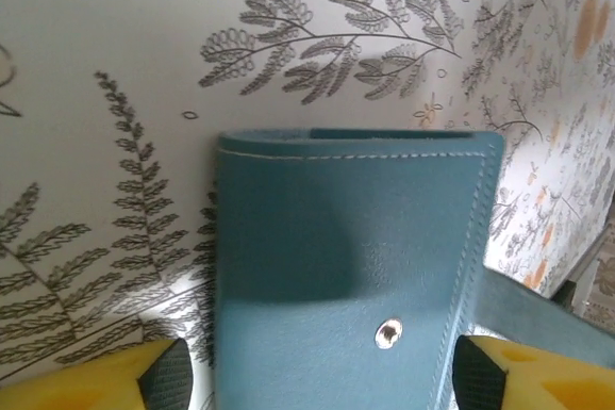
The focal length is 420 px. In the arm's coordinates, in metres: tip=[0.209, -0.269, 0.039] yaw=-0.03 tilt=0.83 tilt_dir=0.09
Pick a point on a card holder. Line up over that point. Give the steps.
Card holder: pixel (353, 278)
Going straight down, the gripper lands at: (300, 342)
Gap right in the picture ≈ 0.013 m
Gap up in the picture ≈ 0.014 m
Picture right, in the arm's axes = (cos(yaw), sin(yaw)) = (cos(-0.03), sin(-0.03)) = (1.000, -0.030)
Picture up, in the arm's axes = (-sin(yaw), cos(yaw)) = (0.030, 1.000)
Move = gap right × picture right + gap up × picture up = 0.013 × (1.000, -0.030) + 0.014 × (0.030, 1.000) = (0.013, 0.014) m
New position = tip + move = (0.209, -0.269) + (0.013, 0.014) = (0.222, -0.255) m
Length of the move = √(0.013² + 0.014²) = 0.019 m
Already lined up (within 0.02 m)? 0.019 < 0.02, so yes
